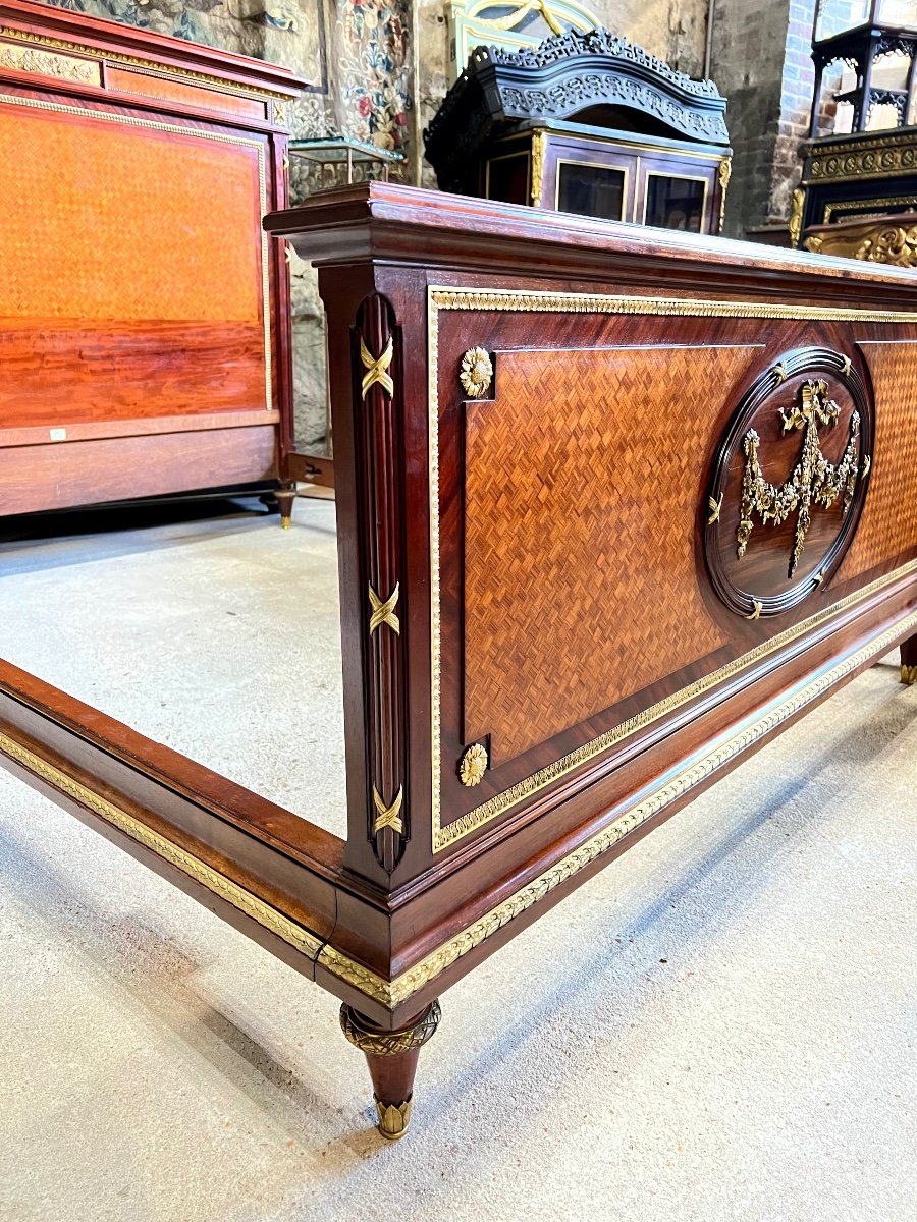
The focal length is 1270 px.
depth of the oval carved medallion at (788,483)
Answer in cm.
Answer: 176.5
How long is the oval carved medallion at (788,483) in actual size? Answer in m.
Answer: 0.392
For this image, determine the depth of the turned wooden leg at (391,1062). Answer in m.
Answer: 1.271
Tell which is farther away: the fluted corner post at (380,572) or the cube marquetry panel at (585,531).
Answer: cube marquetry panel
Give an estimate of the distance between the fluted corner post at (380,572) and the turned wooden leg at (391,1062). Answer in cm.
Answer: 50.2
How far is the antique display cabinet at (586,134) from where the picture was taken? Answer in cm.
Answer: 469.0
